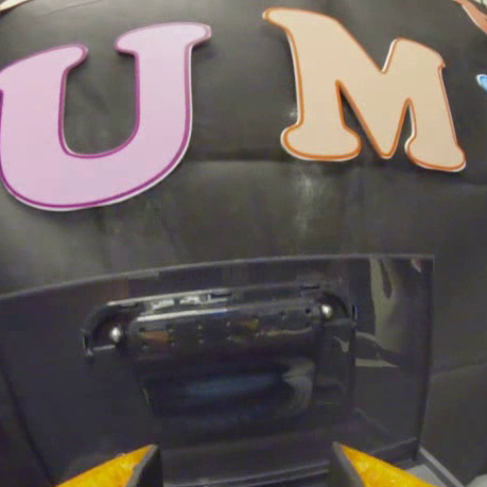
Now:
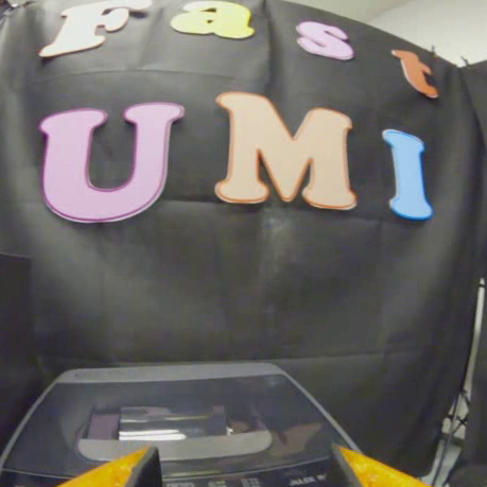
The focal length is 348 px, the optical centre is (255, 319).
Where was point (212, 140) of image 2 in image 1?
[263, 69]
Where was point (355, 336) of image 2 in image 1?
[463, 343]
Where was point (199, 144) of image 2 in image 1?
[243, 76]
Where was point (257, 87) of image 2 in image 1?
[313, 7]
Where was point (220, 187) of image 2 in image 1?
[287, 136]
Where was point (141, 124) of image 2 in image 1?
[144, 54]
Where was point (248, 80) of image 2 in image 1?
[299, 0]
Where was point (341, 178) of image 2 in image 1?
[446, 129]
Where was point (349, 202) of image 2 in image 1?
[459, 161]
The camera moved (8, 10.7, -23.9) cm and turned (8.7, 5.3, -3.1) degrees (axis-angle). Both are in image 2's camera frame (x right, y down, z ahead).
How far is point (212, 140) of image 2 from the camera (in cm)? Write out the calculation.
In image 1: (263, 69)
Lens distortion: too large to triangulate
Depth by eye ≈ 62.4 cm
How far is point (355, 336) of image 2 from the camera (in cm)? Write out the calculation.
In image 1: (463, 343)
Lens distortion: too large to triangulate
Depth by eye ≈ 80.6 cm
